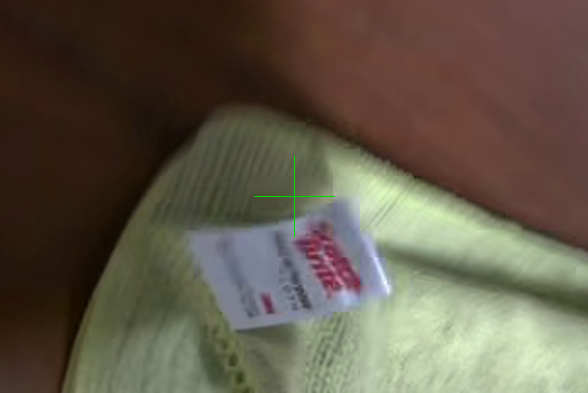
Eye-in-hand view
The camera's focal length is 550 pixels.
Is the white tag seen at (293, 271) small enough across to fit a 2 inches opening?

Yes

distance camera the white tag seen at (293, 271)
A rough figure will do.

About 5 inches

